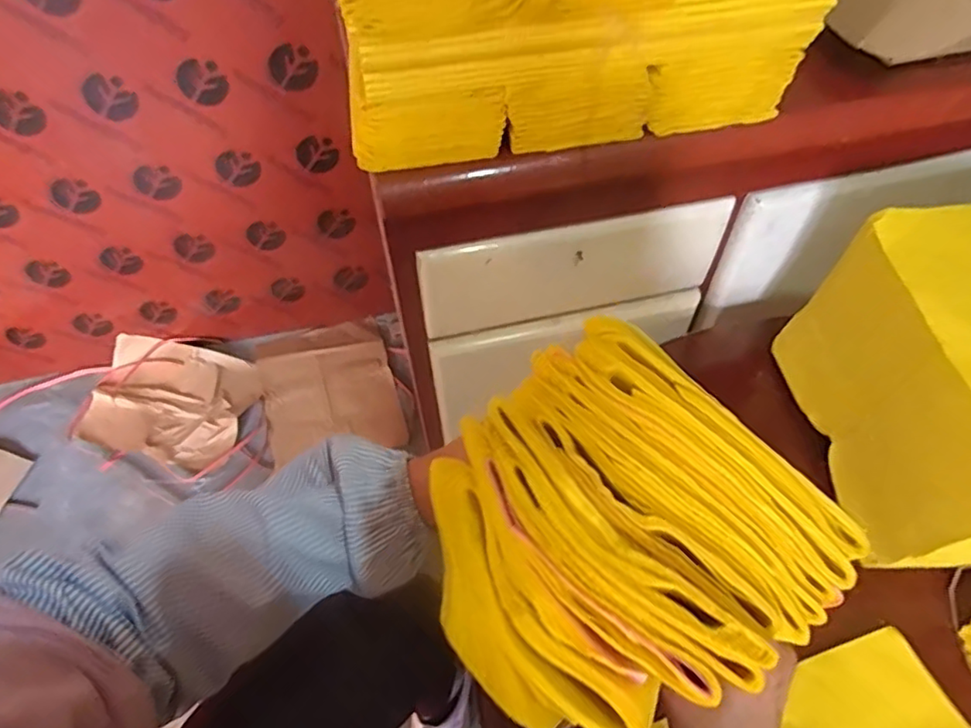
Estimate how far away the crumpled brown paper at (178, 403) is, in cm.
127.5
